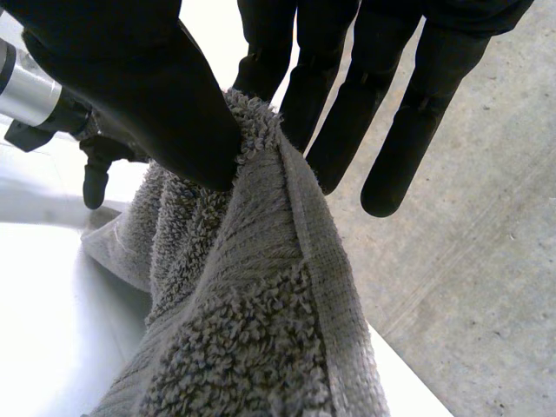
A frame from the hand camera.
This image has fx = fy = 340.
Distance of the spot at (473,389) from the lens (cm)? Roughly 60.7 centimetres.
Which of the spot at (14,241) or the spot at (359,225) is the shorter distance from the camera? The spot at (14,241).
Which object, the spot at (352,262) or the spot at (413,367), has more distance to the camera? The spot at (352,262).
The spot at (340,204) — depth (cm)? Roughly 83.5 centimetres.
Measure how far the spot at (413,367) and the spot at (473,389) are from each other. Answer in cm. Roughly 10.7 centimetres.
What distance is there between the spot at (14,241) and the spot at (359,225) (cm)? Roughly 63.9 centimetres.
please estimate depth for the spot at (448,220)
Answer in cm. Roughly 67.4 centimetres.
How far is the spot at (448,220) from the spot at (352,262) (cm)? Roughly 22.8 centimetres.
